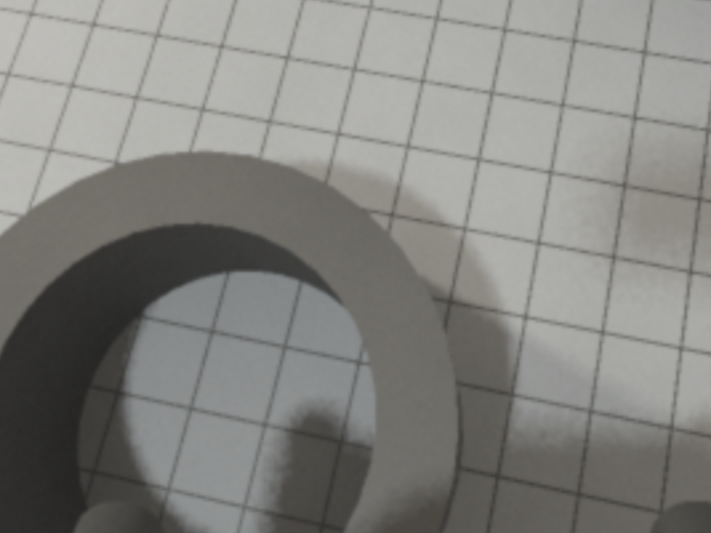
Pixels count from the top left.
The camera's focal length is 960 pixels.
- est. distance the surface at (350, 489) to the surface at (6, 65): 6 in.
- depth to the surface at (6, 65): 10 in.
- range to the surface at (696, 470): 9 in.
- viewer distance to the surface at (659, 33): 10 in.
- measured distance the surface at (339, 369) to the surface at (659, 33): 5 in.
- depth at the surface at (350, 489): 9 in.
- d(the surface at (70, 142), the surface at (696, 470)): 7 in.
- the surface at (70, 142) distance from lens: 10 in.
